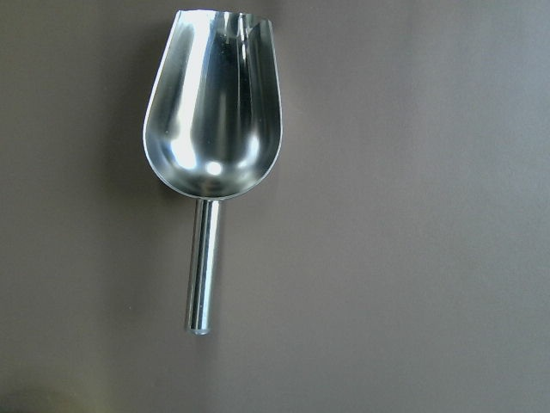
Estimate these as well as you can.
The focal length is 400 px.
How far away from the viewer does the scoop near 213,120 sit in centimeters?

29.5

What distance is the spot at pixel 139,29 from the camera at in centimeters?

30.9

